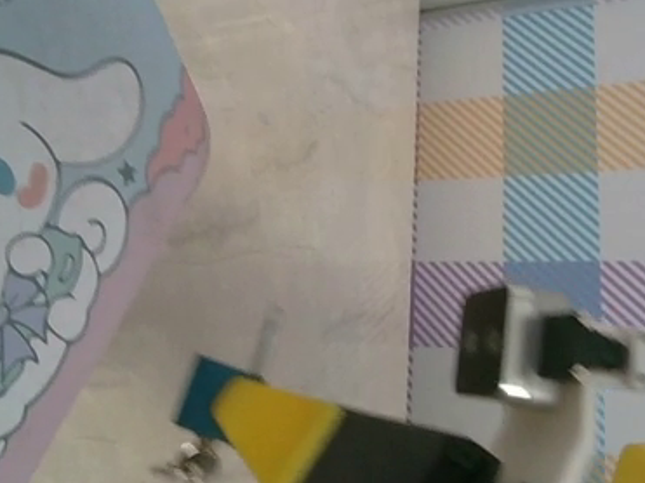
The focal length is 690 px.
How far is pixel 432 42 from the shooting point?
77.4 cm

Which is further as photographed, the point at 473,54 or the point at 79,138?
the point at 473,54

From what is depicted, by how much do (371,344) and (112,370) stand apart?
1.024ft

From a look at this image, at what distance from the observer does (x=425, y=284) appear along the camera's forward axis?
72.7cm

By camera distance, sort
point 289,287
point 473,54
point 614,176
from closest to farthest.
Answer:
point 289,287 → point 614,176 → point 473,54

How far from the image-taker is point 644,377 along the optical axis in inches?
9.08

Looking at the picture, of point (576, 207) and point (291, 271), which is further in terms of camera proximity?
point (576, 207)

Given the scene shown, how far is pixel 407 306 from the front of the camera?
64.4 cm

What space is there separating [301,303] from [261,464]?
0.221m

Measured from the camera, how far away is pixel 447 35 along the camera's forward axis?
768mm

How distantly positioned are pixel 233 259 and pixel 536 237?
433 mm

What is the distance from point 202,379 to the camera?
8.95 inches

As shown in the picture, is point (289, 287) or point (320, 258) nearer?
point (289, 287)

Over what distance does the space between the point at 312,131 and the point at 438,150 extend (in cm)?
33.5

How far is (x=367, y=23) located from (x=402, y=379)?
0.312 m

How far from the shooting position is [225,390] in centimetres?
22.3

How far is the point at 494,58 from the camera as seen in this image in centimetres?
74.5

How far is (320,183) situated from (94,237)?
321mm

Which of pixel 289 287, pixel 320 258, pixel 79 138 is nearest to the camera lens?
pixel 79 138

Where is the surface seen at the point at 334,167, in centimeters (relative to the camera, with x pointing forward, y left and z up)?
(47.9, -0.8, 5.2)

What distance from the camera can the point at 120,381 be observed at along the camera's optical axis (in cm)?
26.4

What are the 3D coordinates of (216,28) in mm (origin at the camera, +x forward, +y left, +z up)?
(334, 53, 106)

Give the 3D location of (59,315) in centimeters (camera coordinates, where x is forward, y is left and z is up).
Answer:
(13.4, 5.3, -1.5)
